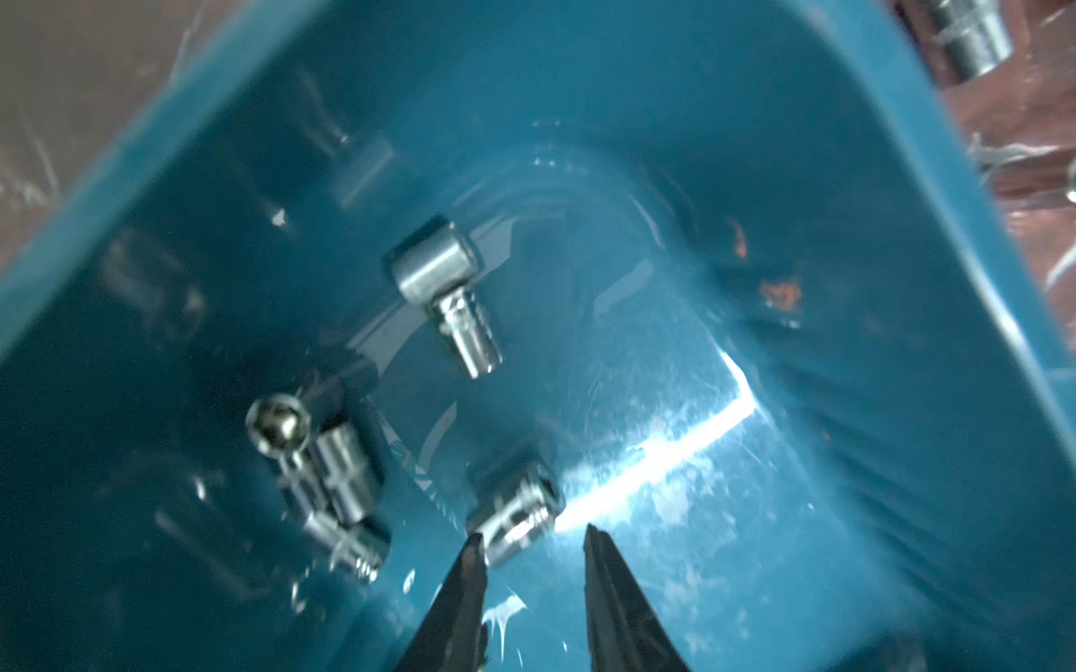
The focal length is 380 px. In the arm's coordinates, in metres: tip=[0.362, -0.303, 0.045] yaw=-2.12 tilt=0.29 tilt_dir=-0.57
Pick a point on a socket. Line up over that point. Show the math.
Socket: at (516, 516)
Going straight down, the gripper lands at: (537, 513)
Offset right in the picture ≈ -0.006 m
Offset up in the picture ≈ -0.002 m
Picture right, in the arm's axes = (cos(yaw), sin(yaw)) = (cos(-2.12), sin(-2.12)) = (-0.522, -0.853)
Picture up, in the arm's axes = (-sin(yaw), cos(yaw)) = (0.853, -0.522)
Move = offset right × picture right + offset up × picture up = -0.006 × (-0.522, -0.853) + (-0.002) × (0.853, -0.522) = (0.001, 0.006) m
Target = tip + move = (0.362, -0.303) + (0.001, 0.006) = (0.363, -0.297) m
Distance to move = √(0.001² + 0.006²) = 0.006 m
Lined up to begin with (within 0.02 m)? 0.006 < 0.02, so yes
